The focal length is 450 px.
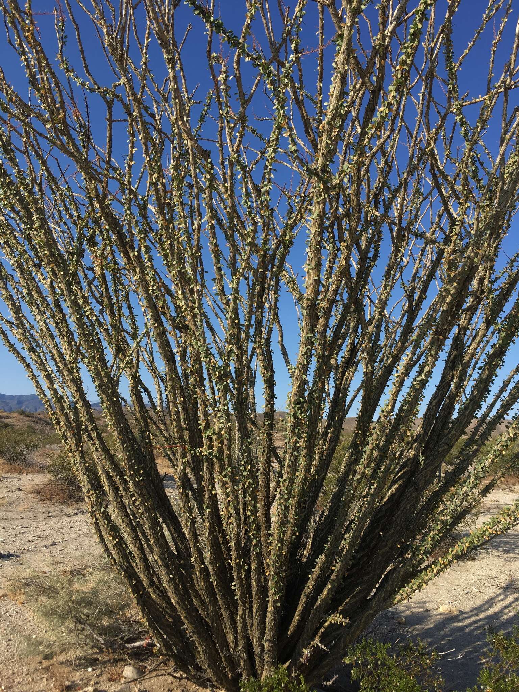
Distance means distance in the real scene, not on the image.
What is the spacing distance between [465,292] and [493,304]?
0.68 ft

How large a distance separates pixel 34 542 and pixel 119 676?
505cm

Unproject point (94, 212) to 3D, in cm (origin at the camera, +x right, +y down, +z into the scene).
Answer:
(-102, -83, 278)

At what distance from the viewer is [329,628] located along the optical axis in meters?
2.68

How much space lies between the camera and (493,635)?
3.20 meters

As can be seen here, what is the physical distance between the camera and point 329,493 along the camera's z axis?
6.91 m

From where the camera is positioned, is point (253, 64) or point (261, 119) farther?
point (261, 119)

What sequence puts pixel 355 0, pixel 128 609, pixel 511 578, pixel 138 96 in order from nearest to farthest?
pixel 355 0 → pixel 138 96 → pixel 128 609 → pixel 511 578

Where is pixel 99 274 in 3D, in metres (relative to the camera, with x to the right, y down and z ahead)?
(-1.04, -0.47, 2.95)

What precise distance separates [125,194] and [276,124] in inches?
39.5

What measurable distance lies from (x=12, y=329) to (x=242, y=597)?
7.17 feet

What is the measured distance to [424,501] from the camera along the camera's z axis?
106 inches

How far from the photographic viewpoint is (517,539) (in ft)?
25.7

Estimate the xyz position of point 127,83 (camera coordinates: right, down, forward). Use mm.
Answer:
(-671, -1339, 2299)

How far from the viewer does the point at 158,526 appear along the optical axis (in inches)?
106

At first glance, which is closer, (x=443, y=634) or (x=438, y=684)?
(x=438, y=684)

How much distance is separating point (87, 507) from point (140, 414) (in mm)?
696

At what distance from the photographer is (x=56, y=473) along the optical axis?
1123 cm

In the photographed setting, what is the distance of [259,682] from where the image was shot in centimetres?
242

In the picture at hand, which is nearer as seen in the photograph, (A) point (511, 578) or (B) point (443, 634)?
(B) point (443, 634)

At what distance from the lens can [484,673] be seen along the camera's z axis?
2428 mm

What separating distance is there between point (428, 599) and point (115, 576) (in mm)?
3846

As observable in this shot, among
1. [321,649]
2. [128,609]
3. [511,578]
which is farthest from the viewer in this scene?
[511,578]
